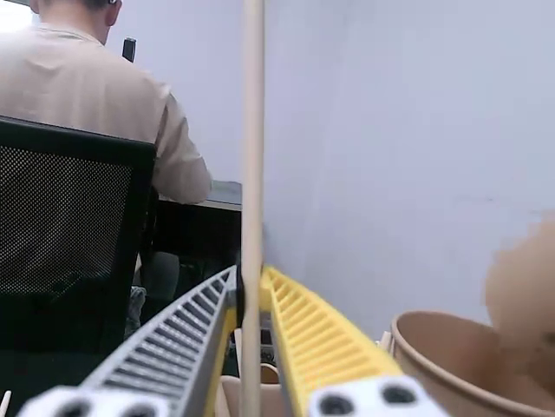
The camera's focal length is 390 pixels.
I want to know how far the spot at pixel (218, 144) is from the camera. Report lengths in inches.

68.6

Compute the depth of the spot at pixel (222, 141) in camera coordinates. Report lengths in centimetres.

174.3

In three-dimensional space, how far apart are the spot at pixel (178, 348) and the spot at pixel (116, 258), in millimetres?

559

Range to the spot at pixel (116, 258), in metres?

0.606

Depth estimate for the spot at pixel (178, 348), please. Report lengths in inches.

3.6

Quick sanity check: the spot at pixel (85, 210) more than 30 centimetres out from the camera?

yes

